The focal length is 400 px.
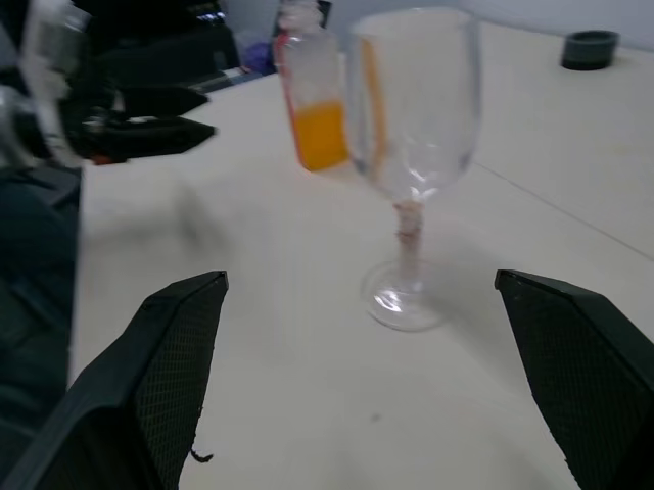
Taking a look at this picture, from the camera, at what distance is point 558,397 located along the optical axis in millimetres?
76

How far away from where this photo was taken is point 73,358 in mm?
279

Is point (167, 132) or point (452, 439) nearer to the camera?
point (452, 439)

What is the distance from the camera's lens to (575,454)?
72 millimetres

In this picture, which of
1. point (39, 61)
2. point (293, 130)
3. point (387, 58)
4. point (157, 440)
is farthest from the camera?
point (293, 130)

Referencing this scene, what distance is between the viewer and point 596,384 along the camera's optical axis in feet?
0.22

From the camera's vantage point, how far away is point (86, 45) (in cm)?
27.8

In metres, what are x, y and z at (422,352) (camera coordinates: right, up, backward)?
(0.058, -0.064, -0.240)

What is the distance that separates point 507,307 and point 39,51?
32.0cm

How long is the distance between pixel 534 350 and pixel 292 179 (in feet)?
1.17

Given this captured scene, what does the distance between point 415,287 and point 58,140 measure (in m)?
0.28

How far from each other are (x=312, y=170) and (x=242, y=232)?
112 millimetres

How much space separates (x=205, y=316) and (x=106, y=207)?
0.41 m

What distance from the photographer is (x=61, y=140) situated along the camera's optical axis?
0.959 ft

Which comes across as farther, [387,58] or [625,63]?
[625,63]

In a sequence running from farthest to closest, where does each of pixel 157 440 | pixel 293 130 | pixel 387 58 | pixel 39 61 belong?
pixel 293 130 > pixel 39 61 > pixel 387 58 > pixel 157 440

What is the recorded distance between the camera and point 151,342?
0.207 feet

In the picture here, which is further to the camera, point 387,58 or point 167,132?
point 167,132

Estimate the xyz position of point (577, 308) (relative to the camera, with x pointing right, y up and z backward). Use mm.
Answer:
(45, -11, -72)

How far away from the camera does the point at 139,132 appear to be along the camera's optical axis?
295 mm

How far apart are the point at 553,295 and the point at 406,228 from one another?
150mm

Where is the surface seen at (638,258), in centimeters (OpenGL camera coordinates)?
(21.3, -1.0, -27.3)

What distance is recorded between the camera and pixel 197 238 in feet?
1.20
